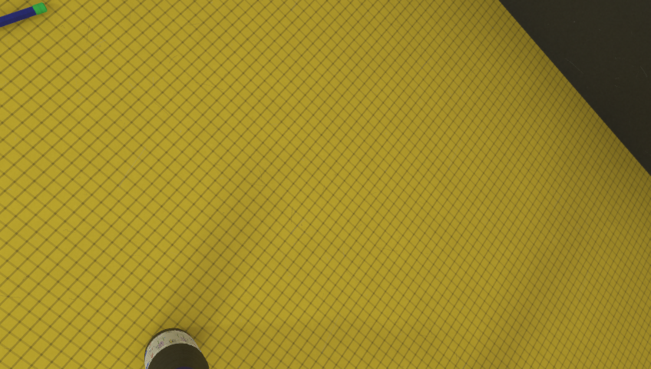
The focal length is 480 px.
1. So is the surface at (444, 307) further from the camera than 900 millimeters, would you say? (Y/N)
N
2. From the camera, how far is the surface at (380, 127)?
about 59.3 centimeters
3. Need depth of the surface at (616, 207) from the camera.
about 73.3 centimeters
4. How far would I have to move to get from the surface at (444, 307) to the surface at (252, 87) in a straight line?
about 35.5 centimeters
